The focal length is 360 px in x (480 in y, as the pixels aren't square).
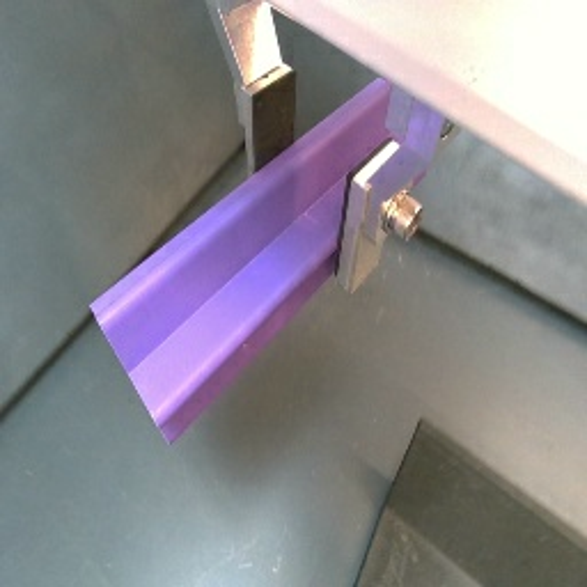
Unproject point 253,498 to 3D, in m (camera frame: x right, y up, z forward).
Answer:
(-0.018, -0.083, 0.195)

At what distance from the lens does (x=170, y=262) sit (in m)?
0.114

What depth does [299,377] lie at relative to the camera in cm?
22.7

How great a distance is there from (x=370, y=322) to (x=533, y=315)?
0.113 m

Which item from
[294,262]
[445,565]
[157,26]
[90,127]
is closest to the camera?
[294,262]

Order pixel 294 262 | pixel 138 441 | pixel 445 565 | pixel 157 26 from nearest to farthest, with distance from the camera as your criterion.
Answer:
pixel 294 262 < pixel 445 565 < pixel 138 441 < pixel 157 26

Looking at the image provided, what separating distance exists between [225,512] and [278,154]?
141 mm

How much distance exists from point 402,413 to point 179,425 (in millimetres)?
145

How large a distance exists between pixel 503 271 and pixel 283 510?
0.622 ft

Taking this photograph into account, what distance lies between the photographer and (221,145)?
305 millimetres

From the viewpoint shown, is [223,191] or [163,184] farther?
[223,191]

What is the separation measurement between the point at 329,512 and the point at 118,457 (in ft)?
0.400

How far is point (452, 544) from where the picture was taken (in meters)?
0.174

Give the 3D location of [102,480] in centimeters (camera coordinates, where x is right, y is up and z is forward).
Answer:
(-10.4, -7.8, 20.0)

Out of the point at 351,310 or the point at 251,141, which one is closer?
the point at 251,141

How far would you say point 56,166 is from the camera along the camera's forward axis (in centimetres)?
22.9

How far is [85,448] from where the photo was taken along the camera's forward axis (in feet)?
0.683

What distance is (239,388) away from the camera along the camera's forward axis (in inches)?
8.81

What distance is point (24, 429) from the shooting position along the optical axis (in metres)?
0.213

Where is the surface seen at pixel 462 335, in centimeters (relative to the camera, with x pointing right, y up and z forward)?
(11.7, -2.0, 23.9)

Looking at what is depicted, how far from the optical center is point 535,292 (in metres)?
0.241

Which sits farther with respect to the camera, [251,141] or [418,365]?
[418,365]

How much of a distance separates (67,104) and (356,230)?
21.6 cm
